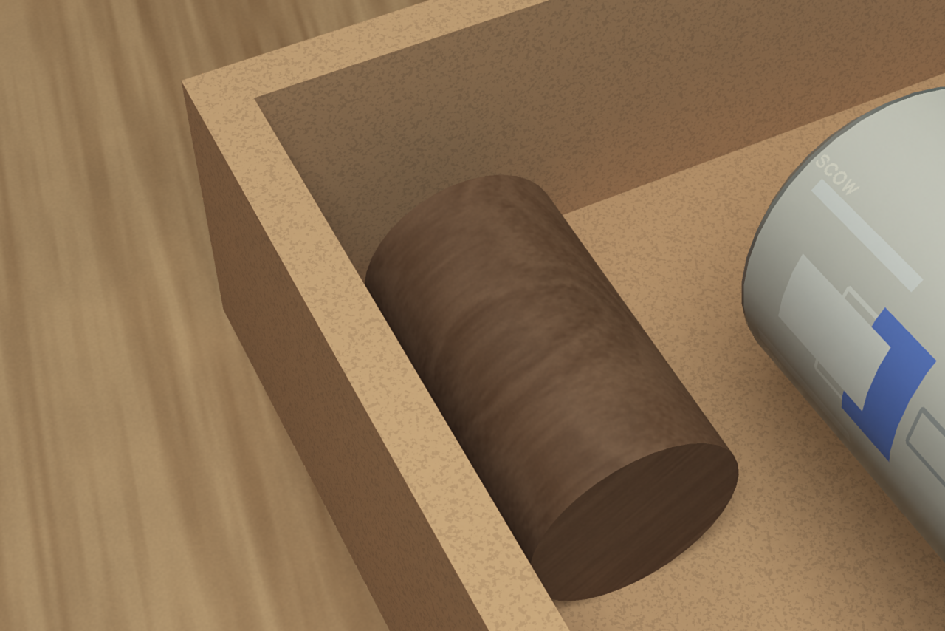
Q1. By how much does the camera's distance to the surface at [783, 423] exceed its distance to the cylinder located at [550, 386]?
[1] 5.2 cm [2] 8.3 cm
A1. [1]

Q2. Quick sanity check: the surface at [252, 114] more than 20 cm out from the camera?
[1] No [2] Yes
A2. [2]

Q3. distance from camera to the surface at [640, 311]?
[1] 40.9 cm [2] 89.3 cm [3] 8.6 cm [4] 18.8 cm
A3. [1]

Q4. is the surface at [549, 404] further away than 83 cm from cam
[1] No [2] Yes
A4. [1]

